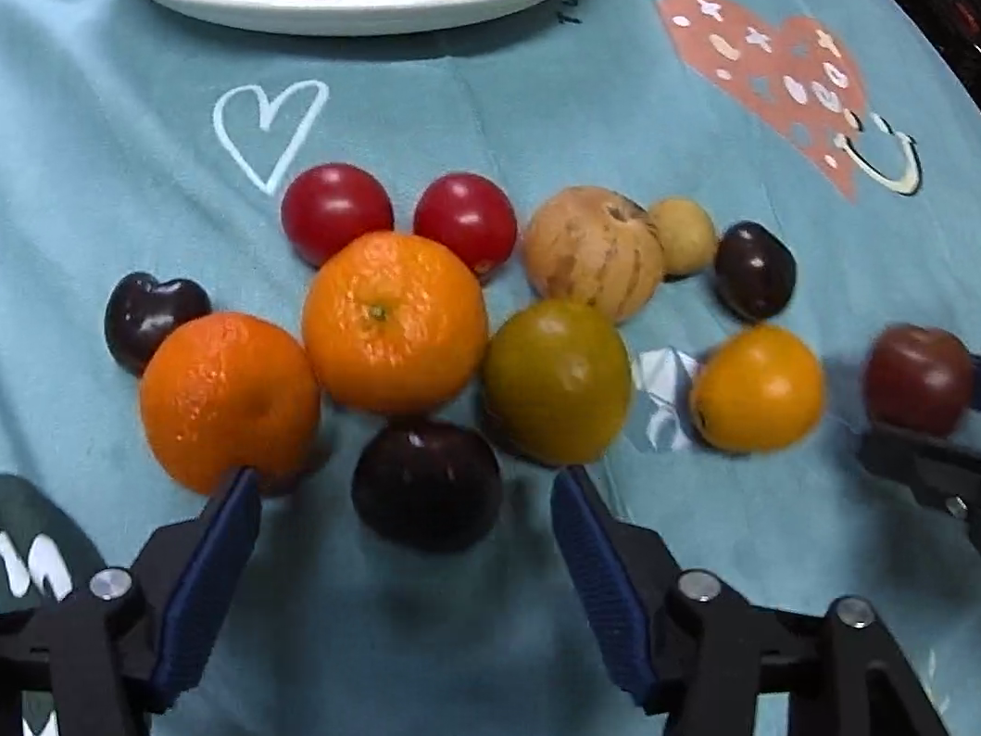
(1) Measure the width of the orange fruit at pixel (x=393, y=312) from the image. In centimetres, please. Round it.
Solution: Roughly 4 centimetres.
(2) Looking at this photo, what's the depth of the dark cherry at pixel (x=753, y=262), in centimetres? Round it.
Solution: I'd estimate 15 centimetres.
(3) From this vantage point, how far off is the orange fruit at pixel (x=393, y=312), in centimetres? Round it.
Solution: It's 13 centimetres away.
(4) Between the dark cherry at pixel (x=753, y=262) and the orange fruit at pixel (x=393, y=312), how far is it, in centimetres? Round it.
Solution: My estimate is 12 centimetres.
